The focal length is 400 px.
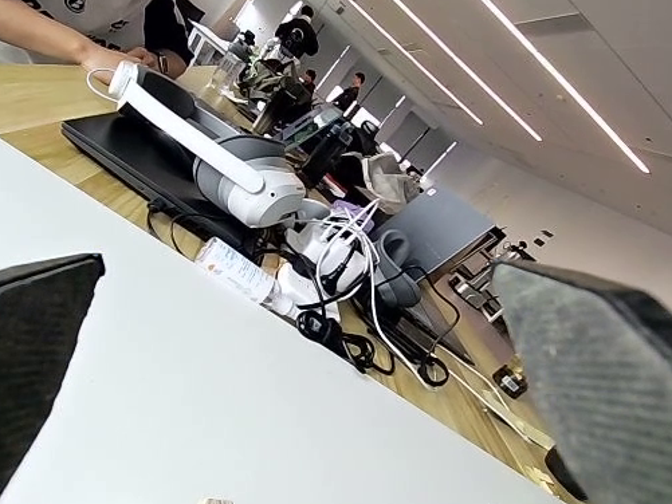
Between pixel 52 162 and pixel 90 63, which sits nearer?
pixel 52 162

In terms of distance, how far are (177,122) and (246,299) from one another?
0.22m

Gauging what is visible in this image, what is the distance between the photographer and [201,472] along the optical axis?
23.7cm

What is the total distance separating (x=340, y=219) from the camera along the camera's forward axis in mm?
647

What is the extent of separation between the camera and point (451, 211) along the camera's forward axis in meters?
0.95

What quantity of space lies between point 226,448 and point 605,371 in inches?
10.10

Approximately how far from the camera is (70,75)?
60.2cm

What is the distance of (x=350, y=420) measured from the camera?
394 mm

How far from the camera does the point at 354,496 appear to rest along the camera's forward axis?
31.7 centimetres

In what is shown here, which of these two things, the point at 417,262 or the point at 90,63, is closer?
the point at 90,63

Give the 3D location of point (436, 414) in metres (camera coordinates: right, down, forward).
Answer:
(0.136, 0.224, 0.571)

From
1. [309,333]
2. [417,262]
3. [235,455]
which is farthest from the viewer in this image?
[417,262]

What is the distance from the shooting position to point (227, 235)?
0.48 metres

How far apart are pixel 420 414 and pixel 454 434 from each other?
0.06m

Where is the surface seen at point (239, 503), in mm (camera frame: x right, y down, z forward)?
(-59, 152, 240)

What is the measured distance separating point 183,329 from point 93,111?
41.0cm

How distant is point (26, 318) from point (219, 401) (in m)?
0.25

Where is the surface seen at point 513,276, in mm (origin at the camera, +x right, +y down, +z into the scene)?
(35, 5, 86)

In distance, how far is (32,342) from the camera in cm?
6.4

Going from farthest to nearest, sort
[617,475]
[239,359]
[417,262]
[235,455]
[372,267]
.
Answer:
[417,262] > [372,267] > [239,359] > [235,455] > [617,475]

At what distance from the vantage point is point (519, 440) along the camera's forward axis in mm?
728

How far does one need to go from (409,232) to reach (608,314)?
0.94 m

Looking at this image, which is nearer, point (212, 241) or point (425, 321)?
point (212, 241)
